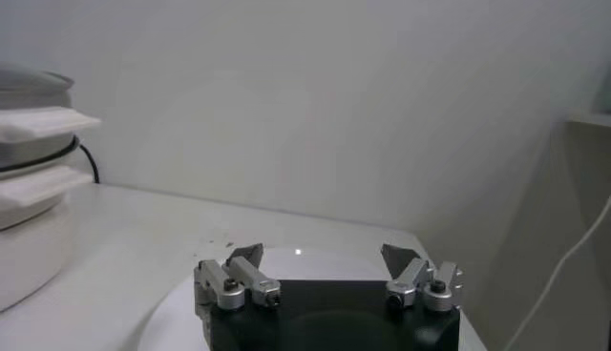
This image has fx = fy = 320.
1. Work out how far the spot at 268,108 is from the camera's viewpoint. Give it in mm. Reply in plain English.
585 millimetres from the camera.
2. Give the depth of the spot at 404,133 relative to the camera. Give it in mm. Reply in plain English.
Close to 588 millimetres.
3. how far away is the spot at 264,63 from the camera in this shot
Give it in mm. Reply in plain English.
Close to 562 millimetres.
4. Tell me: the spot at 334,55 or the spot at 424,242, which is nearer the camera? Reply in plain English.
Going with the spot at 334,55.
